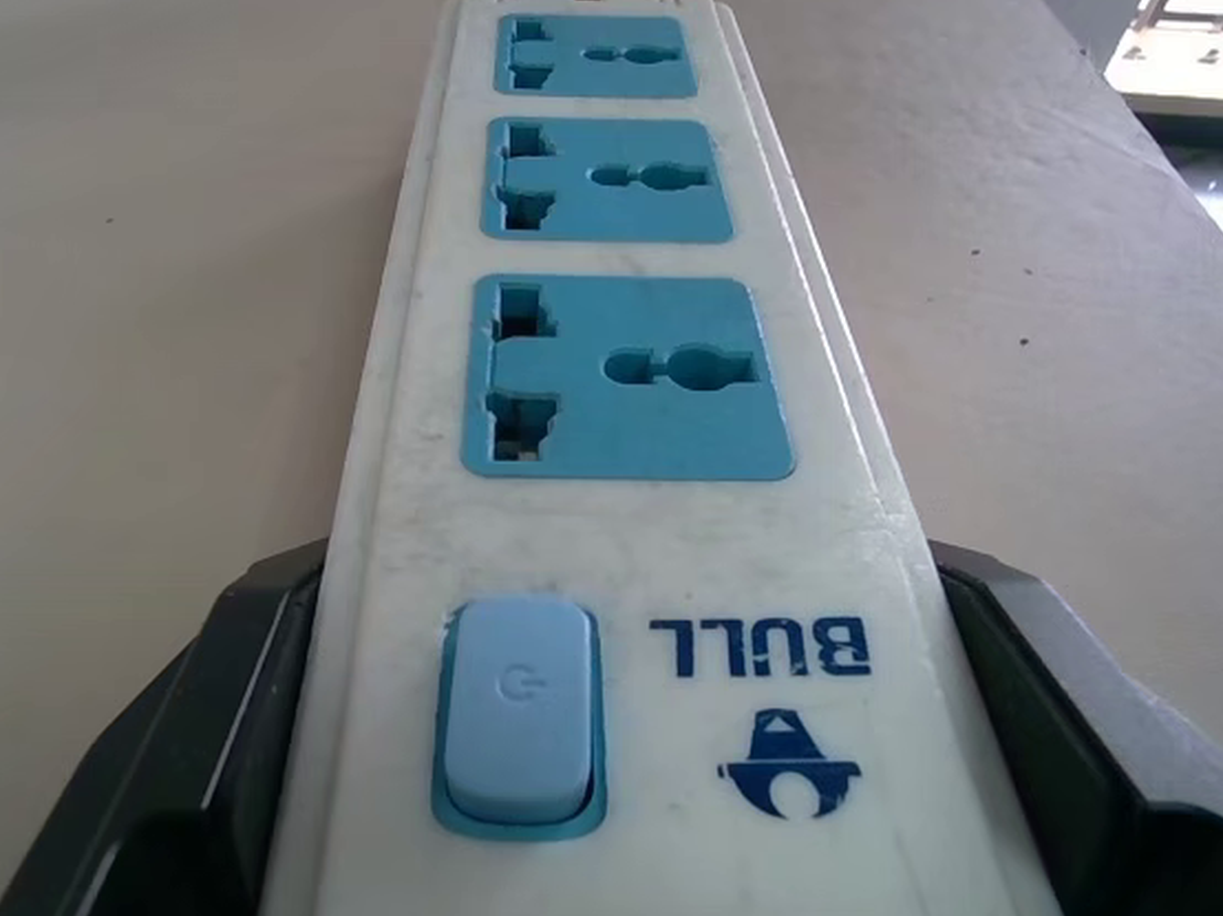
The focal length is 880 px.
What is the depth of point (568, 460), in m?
0.088
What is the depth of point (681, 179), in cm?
12.8
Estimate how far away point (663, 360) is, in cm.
9.8
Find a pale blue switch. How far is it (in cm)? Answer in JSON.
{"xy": [517, 749], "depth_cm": 6.5}
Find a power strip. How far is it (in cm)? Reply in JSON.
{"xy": [645, 744], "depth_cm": 6.9}
